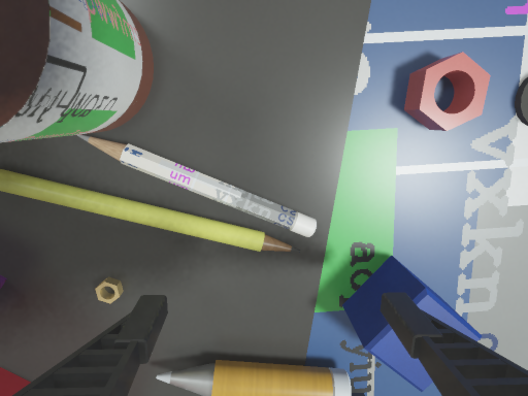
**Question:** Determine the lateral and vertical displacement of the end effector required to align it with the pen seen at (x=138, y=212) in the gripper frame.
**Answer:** 0.055 meters left and 0.028 meters up

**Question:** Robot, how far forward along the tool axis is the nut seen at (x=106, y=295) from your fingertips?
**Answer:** around 0.031 meters

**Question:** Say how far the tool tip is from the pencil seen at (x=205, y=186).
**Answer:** around 0.054 meters

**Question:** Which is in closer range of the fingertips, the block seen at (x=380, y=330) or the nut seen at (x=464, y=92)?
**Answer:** the block

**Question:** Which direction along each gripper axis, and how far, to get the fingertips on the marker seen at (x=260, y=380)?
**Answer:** 0.005 meters left, 0.051 meters down and 0.018 meters forward

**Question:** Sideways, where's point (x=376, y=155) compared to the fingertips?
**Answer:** 0.048 meters right

